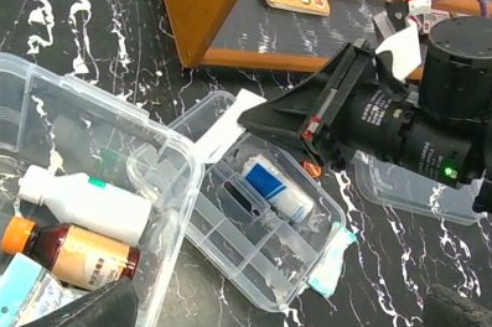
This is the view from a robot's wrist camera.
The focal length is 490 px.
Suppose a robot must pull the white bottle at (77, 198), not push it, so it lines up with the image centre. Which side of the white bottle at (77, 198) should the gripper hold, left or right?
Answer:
right
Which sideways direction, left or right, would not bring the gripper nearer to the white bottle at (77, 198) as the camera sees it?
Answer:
right
